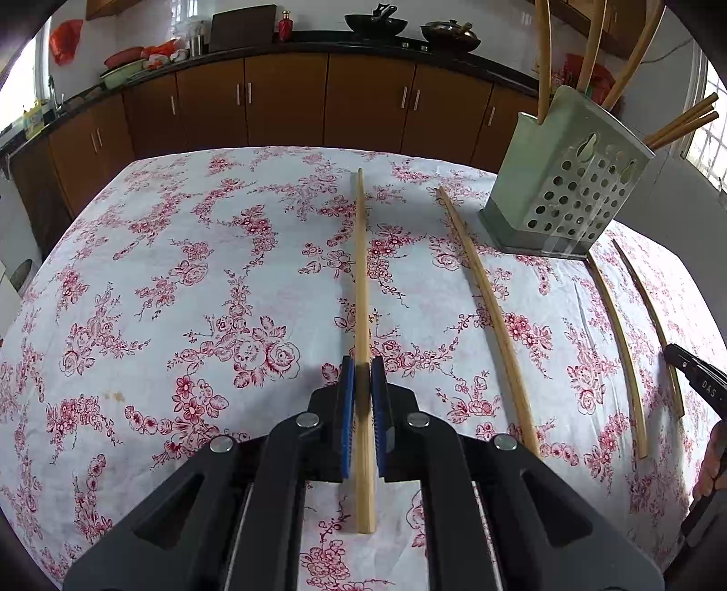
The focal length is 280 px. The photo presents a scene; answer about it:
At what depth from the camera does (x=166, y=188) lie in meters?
0.216

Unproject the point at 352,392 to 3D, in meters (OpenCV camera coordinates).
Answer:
(-0.004, 0.034, 0.094)

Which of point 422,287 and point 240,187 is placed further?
point 240,187

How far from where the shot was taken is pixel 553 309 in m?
0.174

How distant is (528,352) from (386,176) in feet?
0.649

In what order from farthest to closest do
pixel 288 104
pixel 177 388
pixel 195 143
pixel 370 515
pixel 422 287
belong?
pixel 195 143
pixel 288 104
pixel 422 287
pixel 177 388
pixel 370 515

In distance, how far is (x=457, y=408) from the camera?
0.124 meters

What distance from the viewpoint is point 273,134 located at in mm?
1149

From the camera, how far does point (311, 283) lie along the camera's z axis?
0.531 feet

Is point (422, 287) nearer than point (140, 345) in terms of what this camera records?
No

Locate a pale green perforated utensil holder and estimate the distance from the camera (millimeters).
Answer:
(564, 181), 153 millimeters

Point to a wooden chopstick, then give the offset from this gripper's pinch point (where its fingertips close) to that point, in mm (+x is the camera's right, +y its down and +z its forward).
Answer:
(362, 272), offset (0, -49, 38)

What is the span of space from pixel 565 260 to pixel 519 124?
0.453ft

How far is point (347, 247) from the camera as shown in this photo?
185 mm

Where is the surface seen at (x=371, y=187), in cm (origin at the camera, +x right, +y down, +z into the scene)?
(0.8, -9.6, 23.6)

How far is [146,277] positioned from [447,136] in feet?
4.578

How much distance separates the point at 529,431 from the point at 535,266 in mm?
144

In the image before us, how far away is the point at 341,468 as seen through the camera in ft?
0.206

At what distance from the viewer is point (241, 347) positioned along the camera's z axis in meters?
0.130
